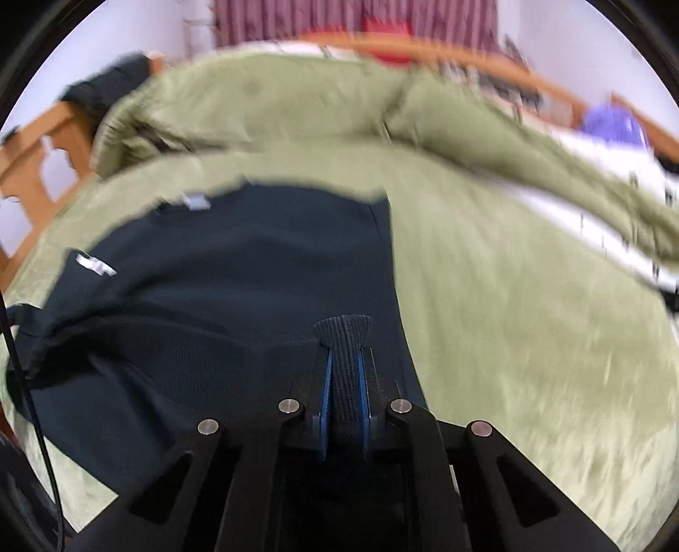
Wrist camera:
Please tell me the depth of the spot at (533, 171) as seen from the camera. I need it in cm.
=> about 31.6 centimeters
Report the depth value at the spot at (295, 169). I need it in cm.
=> about 39.7 centimeters
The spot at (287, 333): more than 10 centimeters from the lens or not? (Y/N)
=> Y
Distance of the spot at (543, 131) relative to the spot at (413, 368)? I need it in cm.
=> about 55.0 centimeters
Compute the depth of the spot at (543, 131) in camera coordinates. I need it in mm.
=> about 347 millimeters
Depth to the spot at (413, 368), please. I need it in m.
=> about 0.180 meters
